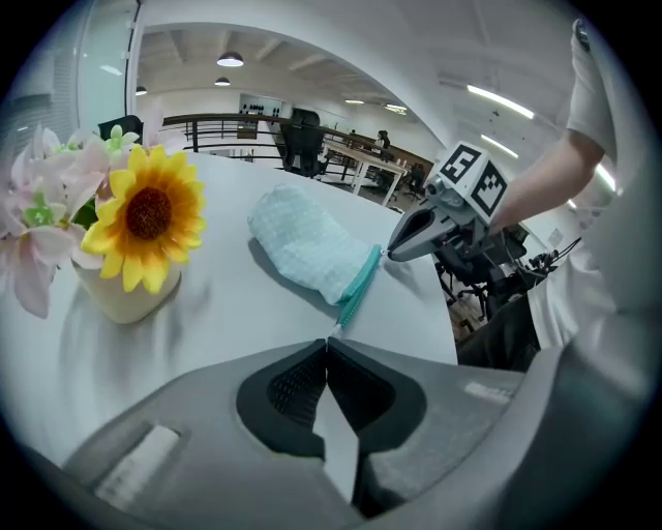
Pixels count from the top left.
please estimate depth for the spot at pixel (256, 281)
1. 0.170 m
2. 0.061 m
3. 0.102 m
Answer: 1
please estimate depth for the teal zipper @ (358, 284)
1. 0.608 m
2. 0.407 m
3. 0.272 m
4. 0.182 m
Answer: 4
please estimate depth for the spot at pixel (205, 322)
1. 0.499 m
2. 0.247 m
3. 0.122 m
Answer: 3
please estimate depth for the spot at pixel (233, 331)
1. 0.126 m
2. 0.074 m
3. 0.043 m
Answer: 1
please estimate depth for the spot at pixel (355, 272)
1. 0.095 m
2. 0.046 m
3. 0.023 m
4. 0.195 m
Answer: 4
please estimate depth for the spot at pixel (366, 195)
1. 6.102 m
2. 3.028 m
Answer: 2
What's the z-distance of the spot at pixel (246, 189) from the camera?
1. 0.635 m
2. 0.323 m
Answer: 2
